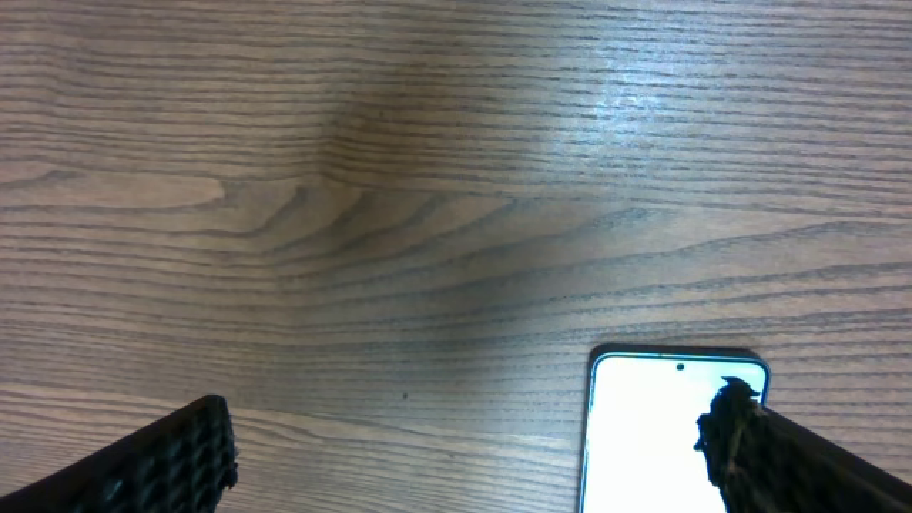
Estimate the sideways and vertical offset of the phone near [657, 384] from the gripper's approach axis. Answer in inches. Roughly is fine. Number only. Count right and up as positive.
[4, -3]
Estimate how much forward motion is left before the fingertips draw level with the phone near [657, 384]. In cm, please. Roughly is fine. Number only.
9
